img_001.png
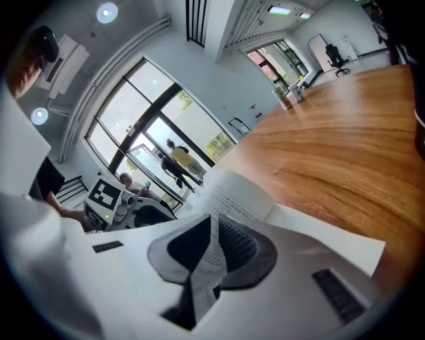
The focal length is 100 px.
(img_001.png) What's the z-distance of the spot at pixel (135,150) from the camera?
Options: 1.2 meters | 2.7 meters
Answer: 2.7 meters
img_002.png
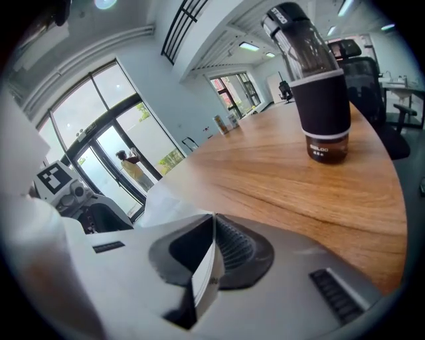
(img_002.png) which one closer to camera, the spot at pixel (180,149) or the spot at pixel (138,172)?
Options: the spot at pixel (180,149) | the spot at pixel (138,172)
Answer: the spot at pixel (138,172)
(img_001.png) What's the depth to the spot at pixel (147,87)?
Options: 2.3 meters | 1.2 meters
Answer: 2.3 meters
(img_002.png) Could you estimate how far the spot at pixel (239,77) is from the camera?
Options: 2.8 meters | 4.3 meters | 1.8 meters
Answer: 4.3 meters
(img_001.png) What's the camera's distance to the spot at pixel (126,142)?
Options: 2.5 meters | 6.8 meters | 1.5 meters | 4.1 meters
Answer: 2.5 meters
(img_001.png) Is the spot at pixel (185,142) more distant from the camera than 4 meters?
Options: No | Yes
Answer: No
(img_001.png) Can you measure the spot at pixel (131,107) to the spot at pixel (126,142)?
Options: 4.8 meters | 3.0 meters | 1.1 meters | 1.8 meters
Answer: 1.1 meters
